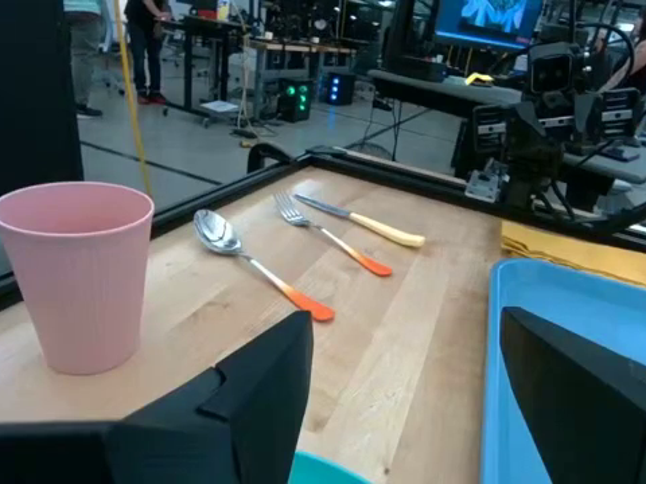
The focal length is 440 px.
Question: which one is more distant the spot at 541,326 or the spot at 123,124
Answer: My answer is the spot at 123,124.

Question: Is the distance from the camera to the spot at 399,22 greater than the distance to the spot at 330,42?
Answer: No.

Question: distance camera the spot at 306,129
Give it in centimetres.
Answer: I'd estimate 457 cm.

